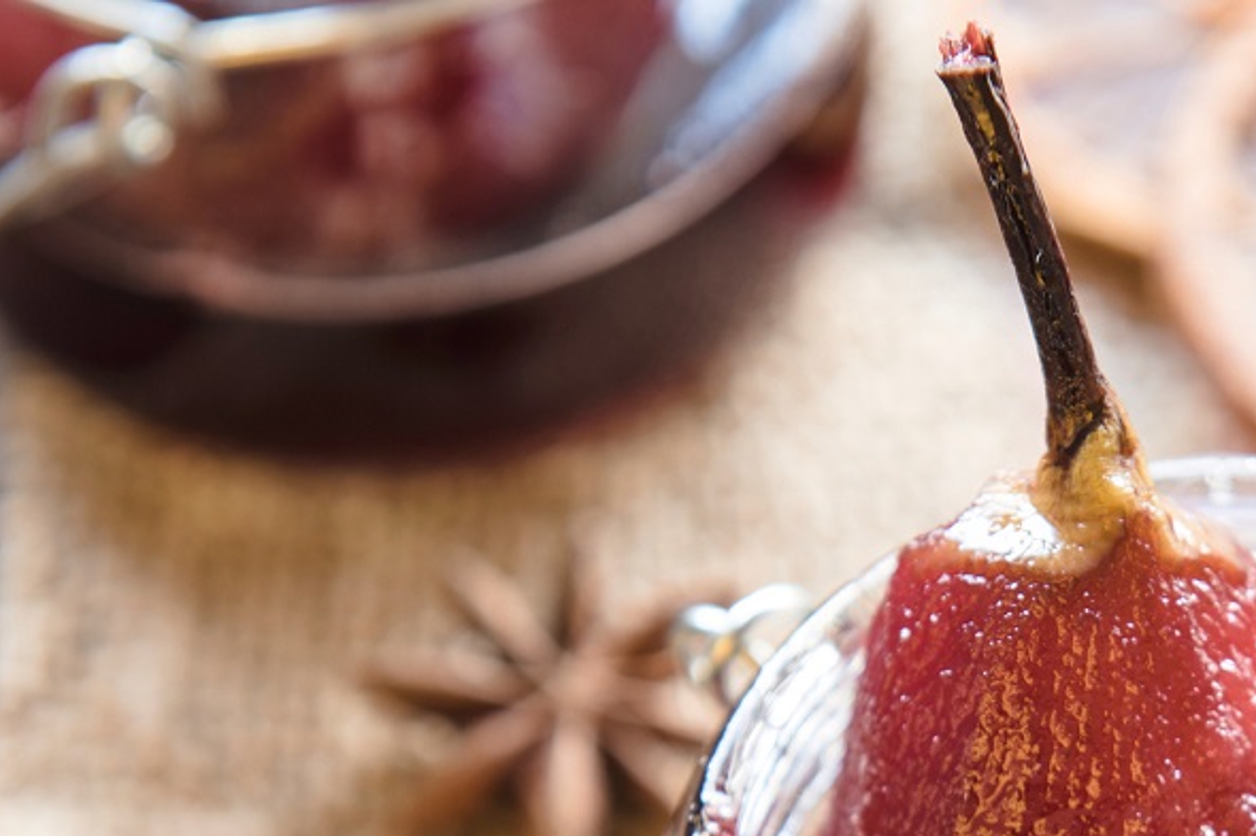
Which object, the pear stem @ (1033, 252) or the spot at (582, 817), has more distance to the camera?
Between the spot at (582, 817) and the pear stem @ (1033, 252), the one that lies farther from the camera is the spot at (582, 817).
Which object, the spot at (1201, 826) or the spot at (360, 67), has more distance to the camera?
Between the spot at (360, 67) and the spot at (1201, 826), the one that lies farther from the camera is the spot at (360, 67).
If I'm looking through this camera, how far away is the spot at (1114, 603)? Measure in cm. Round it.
Relative to the camera, the spot at (1114, 603) sits at a depth of 31 centimeters.
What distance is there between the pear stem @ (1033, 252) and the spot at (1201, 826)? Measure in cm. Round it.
The estimated distance from the spot at (1201, 826) to the pear stem @ (1033, 252) is 4 centimeters.
